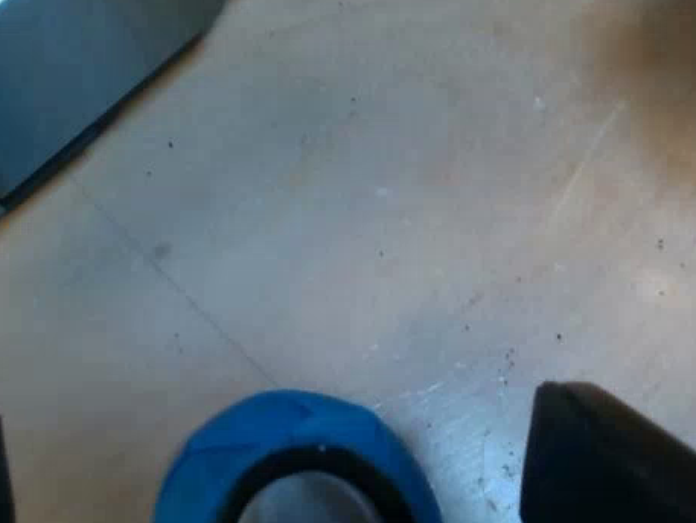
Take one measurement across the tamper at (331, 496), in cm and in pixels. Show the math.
Physical size ~ 4.8 cm
Edges: (159, 496), (433, 496)
Size in pixels = 433 - 159 = 274 px
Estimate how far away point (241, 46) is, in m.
0.20
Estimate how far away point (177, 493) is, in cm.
15.9
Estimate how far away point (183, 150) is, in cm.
19.1
